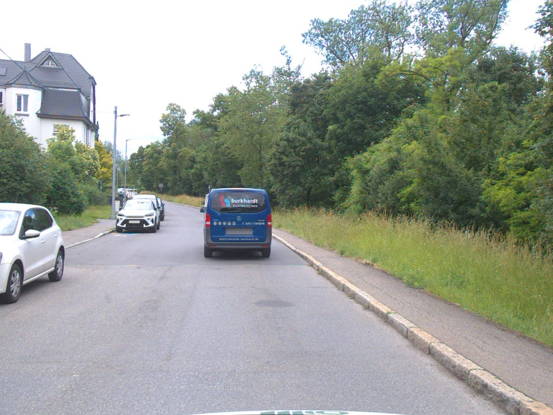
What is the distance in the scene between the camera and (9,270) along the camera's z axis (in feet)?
26.9

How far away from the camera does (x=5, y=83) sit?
2372 inches

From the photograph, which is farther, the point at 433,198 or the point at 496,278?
the point at 433,198

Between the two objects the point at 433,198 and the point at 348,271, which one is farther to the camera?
the point at 433,198

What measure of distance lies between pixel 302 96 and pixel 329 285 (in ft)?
111

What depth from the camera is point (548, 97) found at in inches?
461

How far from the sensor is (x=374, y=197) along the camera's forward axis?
76.3 feet

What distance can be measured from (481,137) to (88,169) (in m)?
43.6

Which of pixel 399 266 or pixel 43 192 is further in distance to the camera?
pixel 43 192

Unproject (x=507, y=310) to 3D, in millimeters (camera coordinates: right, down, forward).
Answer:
(3285, 1401, 7956)

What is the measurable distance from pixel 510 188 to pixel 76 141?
4861 centimetres

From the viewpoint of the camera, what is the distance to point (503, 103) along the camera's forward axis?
19.7 metres

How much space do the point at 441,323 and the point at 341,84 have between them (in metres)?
32.8

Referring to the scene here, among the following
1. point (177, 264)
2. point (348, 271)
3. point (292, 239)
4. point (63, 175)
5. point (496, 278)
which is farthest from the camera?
point (63, 175)

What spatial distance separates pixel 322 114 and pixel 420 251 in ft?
97.1

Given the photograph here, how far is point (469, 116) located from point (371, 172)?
5.34 m

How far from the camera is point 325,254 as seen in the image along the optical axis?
15.4m

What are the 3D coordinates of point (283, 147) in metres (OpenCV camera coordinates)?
(0.56, -4.19, 40.75)

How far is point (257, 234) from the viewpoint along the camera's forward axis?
14500 mm

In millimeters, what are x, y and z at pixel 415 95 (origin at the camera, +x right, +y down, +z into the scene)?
(9395, -7193, 37802)

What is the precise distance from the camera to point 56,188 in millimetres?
31506

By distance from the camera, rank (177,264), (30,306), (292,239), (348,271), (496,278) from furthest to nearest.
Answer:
1. (292,239)
2. (177,264)
3. (348,271)
4. (496,278)
5. (30,306)

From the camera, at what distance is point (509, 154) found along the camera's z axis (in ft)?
55.3
